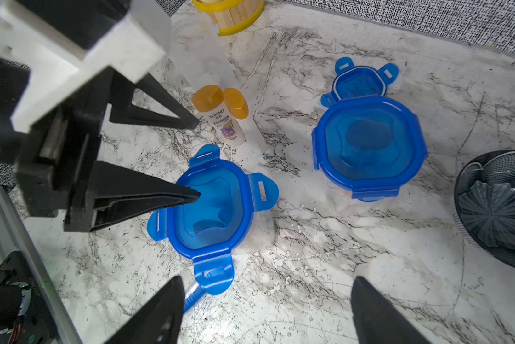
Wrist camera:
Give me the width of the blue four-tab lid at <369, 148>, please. ~8.6 centimetres.
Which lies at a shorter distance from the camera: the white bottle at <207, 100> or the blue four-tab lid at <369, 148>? The blue four-tab lid.
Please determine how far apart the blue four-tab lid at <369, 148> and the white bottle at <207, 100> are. ~20.6 centimetres.
